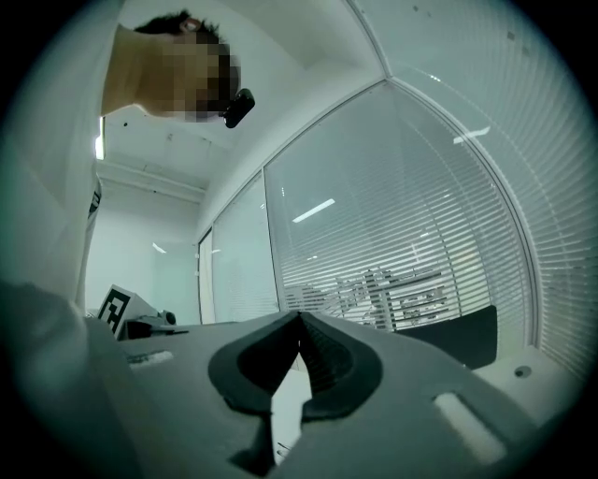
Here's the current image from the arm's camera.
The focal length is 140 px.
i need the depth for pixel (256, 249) 39.8 in
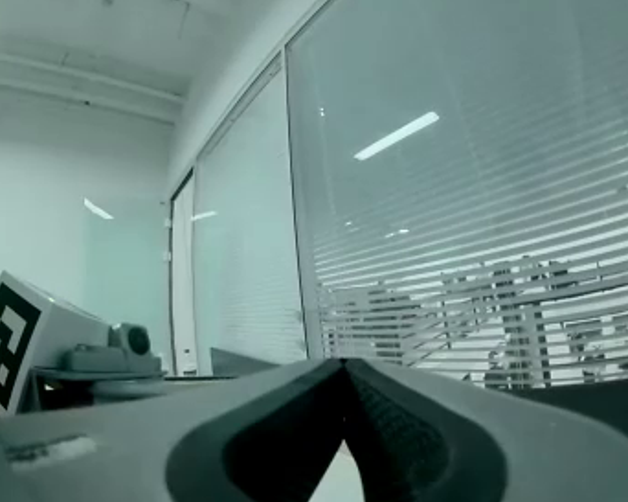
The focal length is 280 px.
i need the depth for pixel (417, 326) 22.6 in
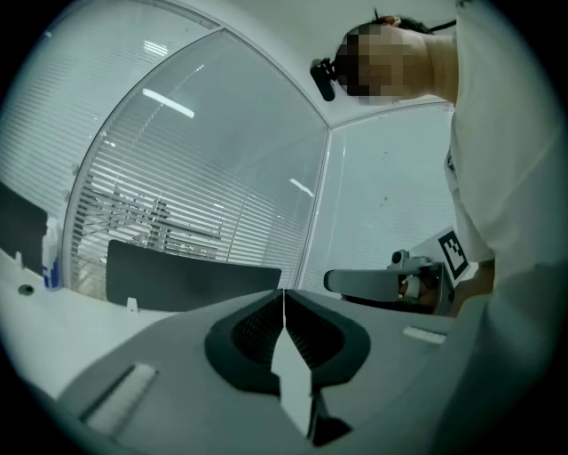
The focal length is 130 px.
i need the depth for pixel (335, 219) 34.3 in
